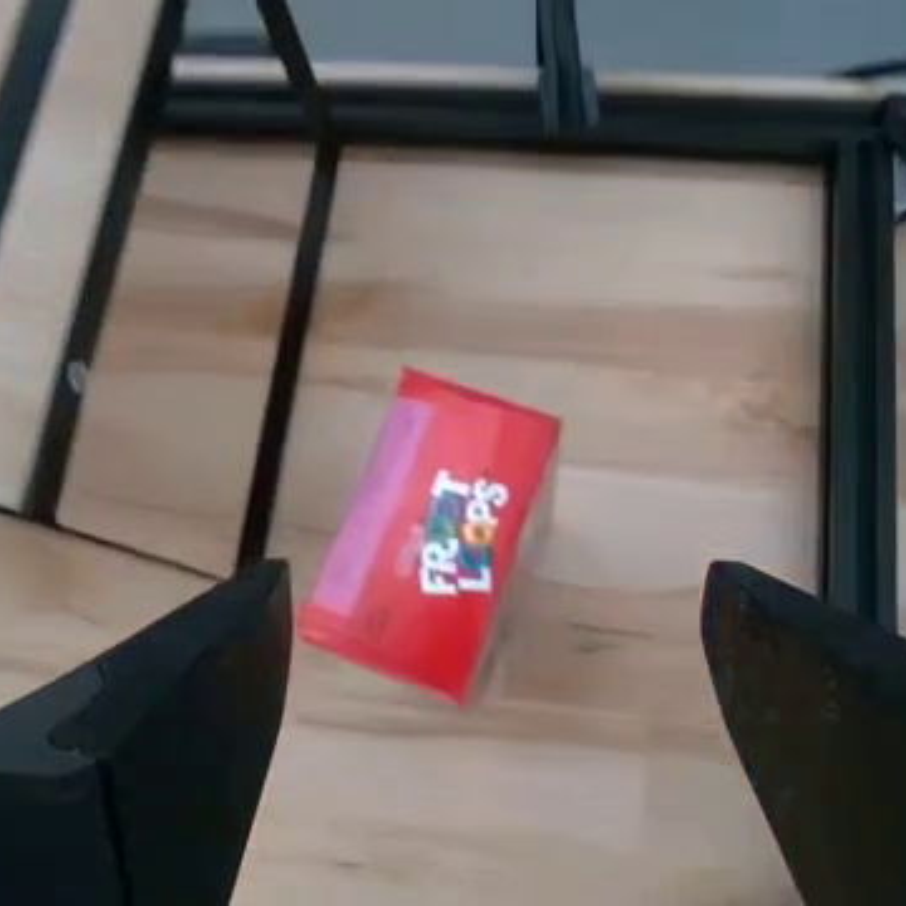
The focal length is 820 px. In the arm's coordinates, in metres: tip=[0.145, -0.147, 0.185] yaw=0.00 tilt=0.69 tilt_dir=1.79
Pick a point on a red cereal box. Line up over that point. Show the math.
Red cereal box: at (431, 534)
Spot straight below the gripper: (548, 675)
Error right in the picture: about -0.022 m
Error up in the picture: about 0.025 m
Picture right, in the arm's axes = (cos(yaw), sin(yaw)) = (cos(0.00), sin(0.00)) = (1.000, 0.000)
Picture up, in the arm's axes = (-sin(yaw), cos(yaw)) = (0.000, 1.000)
Move = error right * picture right + error up * picture up = -0.022 * (1.000, 0.000) + 0.025 * (0.000, 1.000) = (-0.022, 0.025) m
Target = tip + move = (0.145, -0.147) + (-0.022, 0.025) = (0.123, -0.122) m
Distance to move = sqrt((-0.022)^2 + 0.025^2) = 0.033 m
Lined up to begin with (within 0.02 m)? 0.033 >= 0.02, so no
